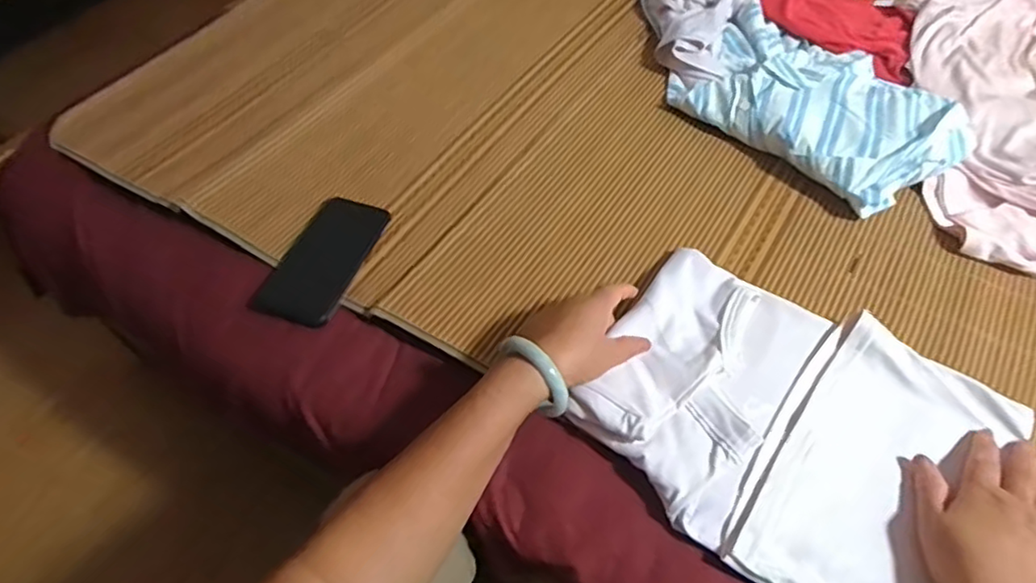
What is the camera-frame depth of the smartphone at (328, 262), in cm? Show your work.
Edges: (363, 203), (285, 320)
Real size across the line of sight ~ 15.2 cm
Size in the image = sqrt((363 - 285)**2 + (320 - 203)**2) = 141 px
Focal length ~ 620 px
Distance from the camera = focal length * real size / size in the image = 620 * 15.2 / 141 = 66.8 cm
